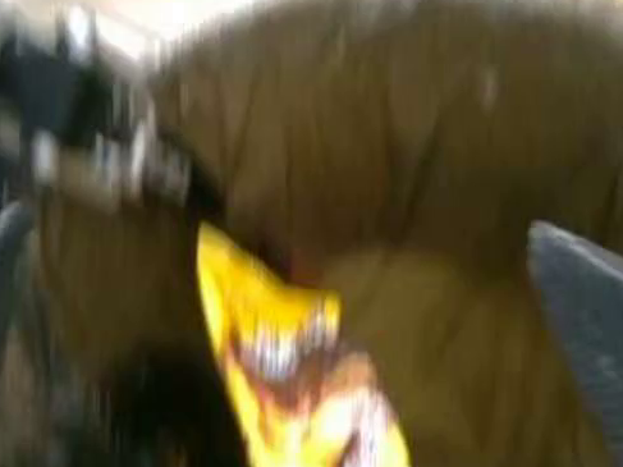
Prompt: Depth reading at pixel [566, 17]? Give it in cm. A rough figure will do.
Response: 21 cm.

Prompt: Which one is more in the foreground, pixel [495, 49] or pixel [264, 186]?
Response: Pixel [495, 49].

Prompt: which is deeper pixel [142, 310] or pixel [77, 69]
Response: Pixel [142, 310].

Prompt: Pixel [77, 69] is how far from pixel [142, 310]? Give it in cm. A rough figure will do.
Response: 10 cm.

